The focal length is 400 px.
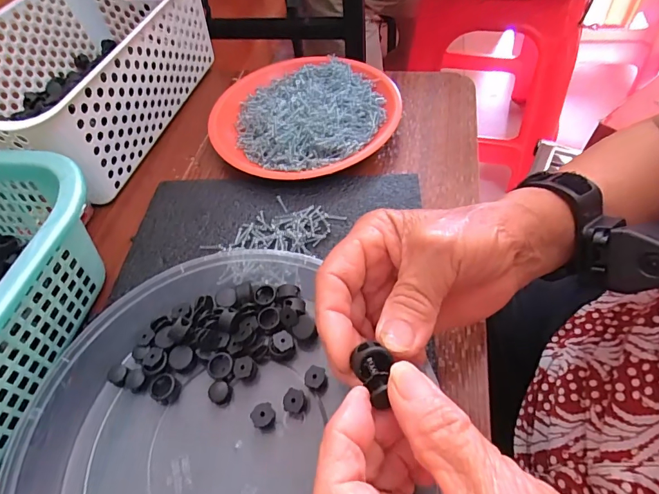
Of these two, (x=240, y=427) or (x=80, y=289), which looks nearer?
(x=240, y=427)

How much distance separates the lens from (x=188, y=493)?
0.236 m

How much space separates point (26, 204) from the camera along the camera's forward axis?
0.309m

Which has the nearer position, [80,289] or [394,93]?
[80,289]

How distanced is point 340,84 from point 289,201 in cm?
14.9

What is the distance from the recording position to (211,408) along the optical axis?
0.868 feet

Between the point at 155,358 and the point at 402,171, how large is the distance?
0.255m

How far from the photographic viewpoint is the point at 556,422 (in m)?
0.304

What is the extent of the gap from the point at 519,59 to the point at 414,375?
119.1 centimetres

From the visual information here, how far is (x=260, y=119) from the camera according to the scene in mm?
402

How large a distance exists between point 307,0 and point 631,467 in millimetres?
705

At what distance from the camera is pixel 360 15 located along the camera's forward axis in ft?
2.460

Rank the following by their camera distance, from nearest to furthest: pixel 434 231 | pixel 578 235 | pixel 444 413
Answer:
1. pixel 444 413
2. pixel 434 231
3. pixel 578 235

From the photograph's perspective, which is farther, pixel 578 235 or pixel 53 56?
pixel 53 56

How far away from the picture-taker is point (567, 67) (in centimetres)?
84.1

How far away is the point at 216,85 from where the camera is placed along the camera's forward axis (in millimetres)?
500

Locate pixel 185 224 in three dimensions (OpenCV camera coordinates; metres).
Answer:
(-0.126, -0.020, 0.346)

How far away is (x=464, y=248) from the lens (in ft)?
0.627

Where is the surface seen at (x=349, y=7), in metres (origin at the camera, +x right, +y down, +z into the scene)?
(0.037, -0.441, 0.717)

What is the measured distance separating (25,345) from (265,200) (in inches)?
7.93

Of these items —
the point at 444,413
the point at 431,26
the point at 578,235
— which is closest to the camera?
the point at 444,413

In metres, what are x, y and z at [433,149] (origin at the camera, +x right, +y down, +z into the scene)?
(0.100, -0.095, 0.390)

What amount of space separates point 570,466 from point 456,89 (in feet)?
1.185
